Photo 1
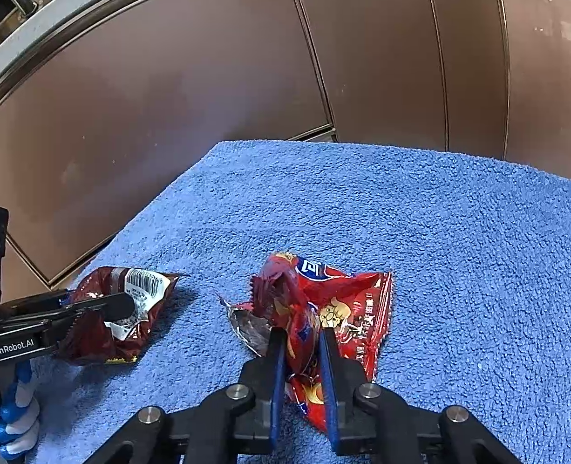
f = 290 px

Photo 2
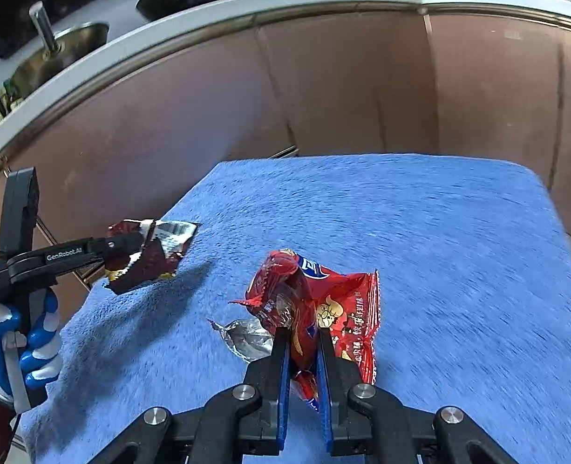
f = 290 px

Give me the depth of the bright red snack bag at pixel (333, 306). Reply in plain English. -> The distance between the camera and the bright red snack bag at pixel (333, 306) comes out to 116 millimeters.
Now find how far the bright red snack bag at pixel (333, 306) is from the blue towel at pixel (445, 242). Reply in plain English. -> The straight-line distance between the blue towel at pixel (445, 242) and the bright red snack bag at pixel (333, 306) is 185 millimeters.
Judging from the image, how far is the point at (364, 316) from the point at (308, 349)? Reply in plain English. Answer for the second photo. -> distance from the point at (364, 316) to the point at (308, 349) is roughly 32 millimeters
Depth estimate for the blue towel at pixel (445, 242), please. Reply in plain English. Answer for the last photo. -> The depth of the blue towel at pixel (445, 242) is 243 millimeters.
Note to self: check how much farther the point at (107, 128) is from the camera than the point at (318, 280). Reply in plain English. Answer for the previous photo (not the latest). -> The additional distance from the camera to the point at (107, 128), beyond the point at (318, 280), is 203 millimeters.
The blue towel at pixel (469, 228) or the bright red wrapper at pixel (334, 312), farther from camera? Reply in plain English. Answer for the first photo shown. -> Seen from the camera, of the blue towel at pixel (469, 228) and the bright red wrapper at pixel (334, 312) the further one is the blue towel.
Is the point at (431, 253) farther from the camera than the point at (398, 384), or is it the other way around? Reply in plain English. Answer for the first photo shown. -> When the point at (431, 253) and the point at (398, 384) are compared by camera distance, the farther is the point at (431, 253).
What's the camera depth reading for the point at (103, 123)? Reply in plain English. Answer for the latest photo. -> The point at (103, 123) has a depth from the camera of 430 millimeters.
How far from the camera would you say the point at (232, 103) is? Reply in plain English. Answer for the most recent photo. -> The camera sees the point at (232, 103) at a depth of 550 millimeters.
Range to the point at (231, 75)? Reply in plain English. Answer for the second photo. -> The point at (231, 75) has a depth from the camera of 521 millimeters.
